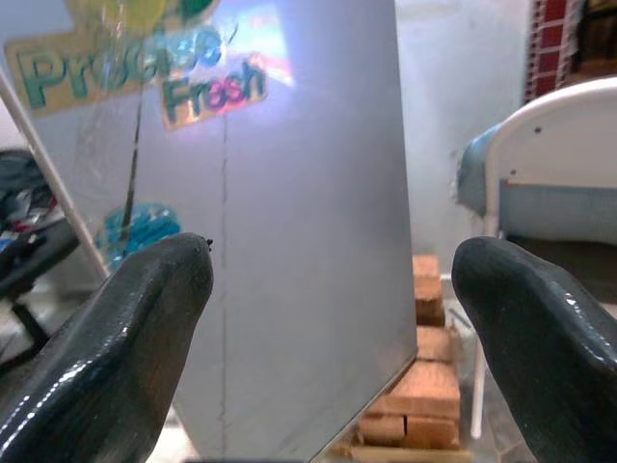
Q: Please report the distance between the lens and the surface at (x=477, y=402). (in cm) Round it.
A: 78cm.
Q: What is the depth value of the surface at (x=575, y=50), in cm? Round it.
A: 85cm.
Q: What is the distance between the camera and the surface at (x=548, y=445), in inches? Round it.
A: 3in.
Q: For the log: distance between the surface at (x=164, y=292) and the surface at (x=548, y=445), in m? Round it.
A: 0.07m.
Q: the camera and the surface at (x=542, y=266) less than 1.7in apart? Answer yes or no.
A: No.
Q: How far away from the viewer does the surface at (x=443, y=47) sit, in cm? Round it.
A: 88cm.
